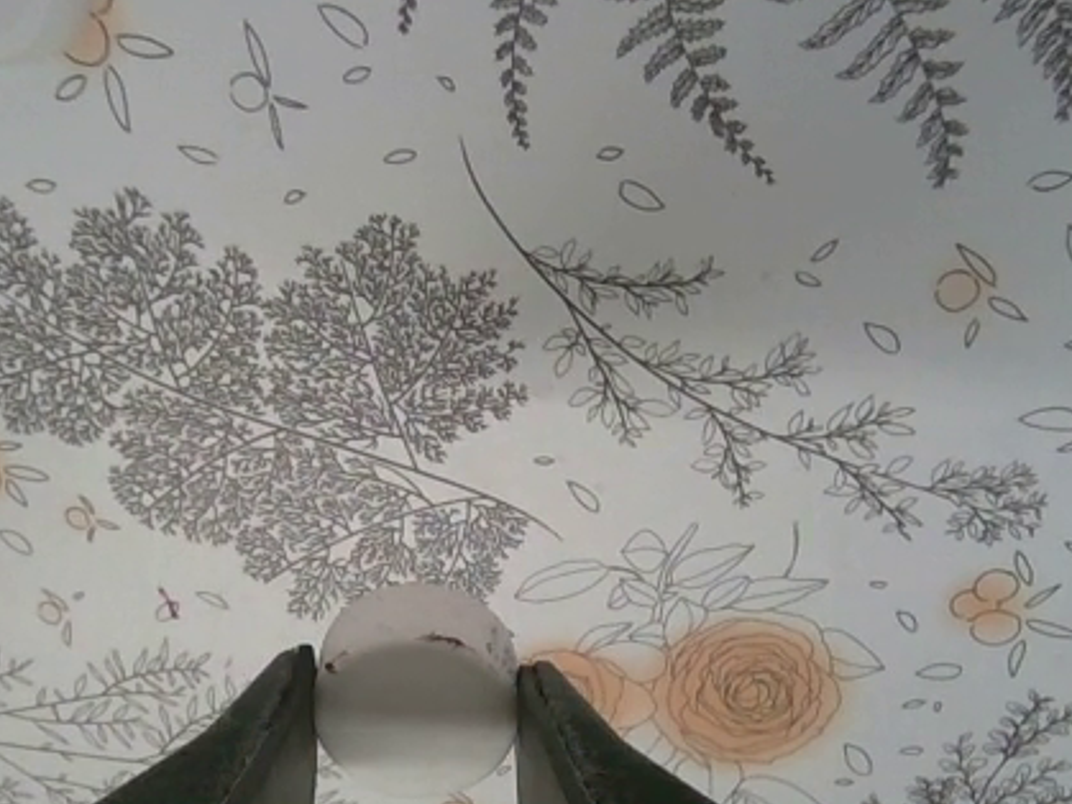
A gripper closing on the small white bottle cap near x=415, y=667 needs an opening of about 3 cm.
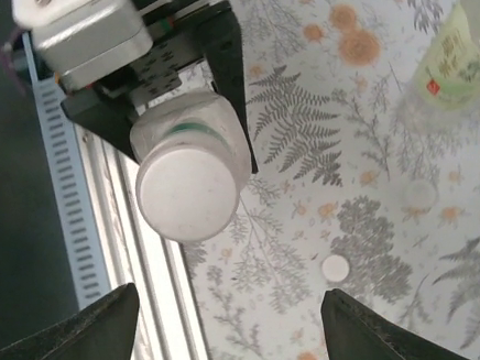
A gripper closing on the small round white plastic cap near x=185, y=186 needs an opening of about 4 cm.
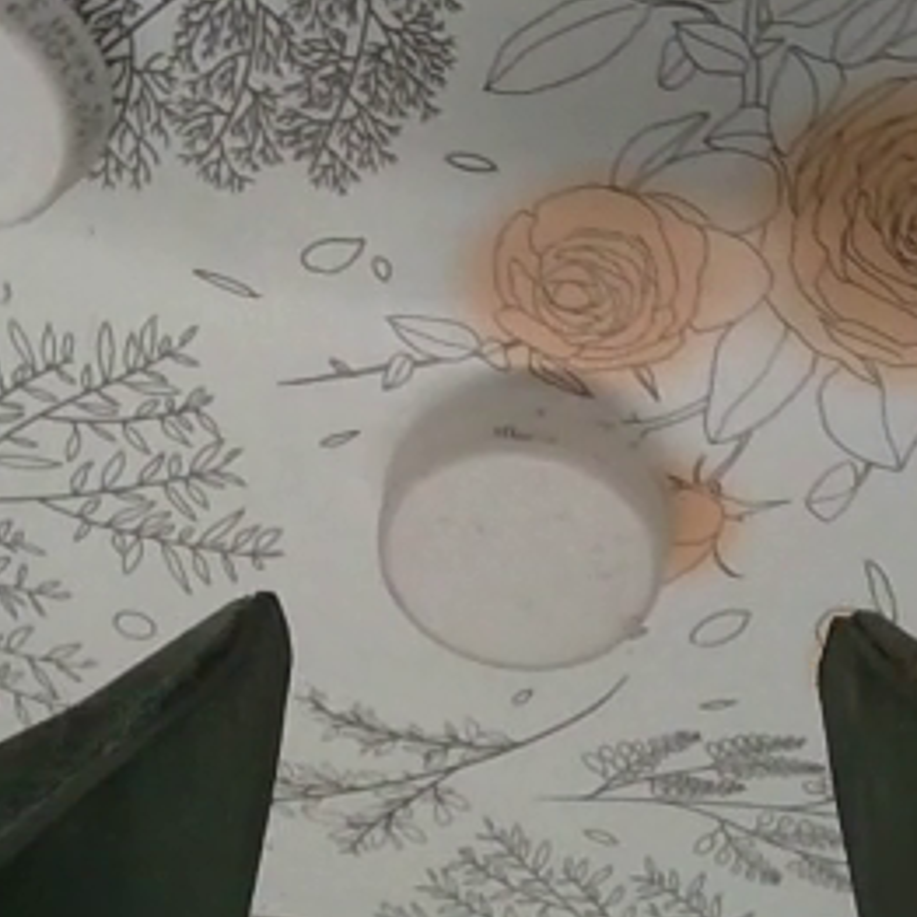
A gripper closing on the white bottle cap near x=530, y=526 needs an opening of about 4 cm.
